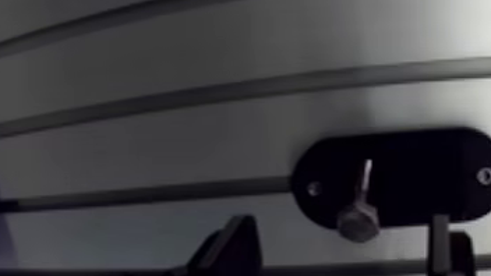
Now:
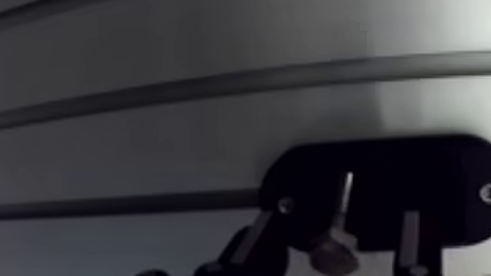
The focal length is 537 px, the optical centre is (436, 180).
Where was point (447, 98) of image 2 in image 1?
[449, 97]
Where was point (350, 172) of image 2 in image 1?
[369, 159]
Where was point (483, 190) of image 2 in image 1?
[480, 173]
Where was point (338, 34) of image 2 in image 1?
[357, 45]
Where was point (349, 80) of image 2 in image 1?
[367, 83]
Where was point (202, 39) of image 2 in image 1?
[241, 50]
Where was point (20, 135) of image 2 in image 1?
[71, 134]
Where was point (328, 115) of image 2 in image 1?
[350, 113]
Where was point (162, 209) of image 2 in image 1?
[203, 197]
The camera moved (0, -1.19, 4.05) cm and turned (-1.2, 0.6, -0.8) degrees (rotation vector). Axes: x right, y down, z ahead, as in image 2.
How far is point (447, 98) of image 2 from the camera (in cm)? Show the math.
Same point in image 1: (449, 97)
Lens distortion: small
Without the rotation = (449, 97) rotated by (1.2, -0.6, 0.8) degrees = (445, 86)
Shift in y = 86 − 98 = -12 px
Pixels from centre = 86 − 180 = -94 px
Depth = (focal length × move down − pixels from centre × move ahead) ÷ shift = (537 × (-1.19) − (-94) × 4.05) ÷ (-12) = (-639.03 − (-380.7)) ÷ (-12) = -258.33 ÷ (-12) = 21.5 cm
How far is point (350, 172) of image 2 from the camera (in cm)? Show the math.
Same point in image 1: (369, 159)
Lens distortion: small
Without the rotation = (369, 159) rotated by (1.2, -0.6, 0.8) degrees = (364, 147)
Shift in y = 147 − 172 = -25 px
Pixels from centre = 147 − 180 = -33 px
Depth = (focal length × move down − pixels from centre × move ahead) ÷ shift = (537 × (-1.19) − (-33) × 4.05) ÷ (-25) = (-639.03 − (-133.65)) ÷ (-25) = -505.38 ÷ (-25) = 20.2 cm
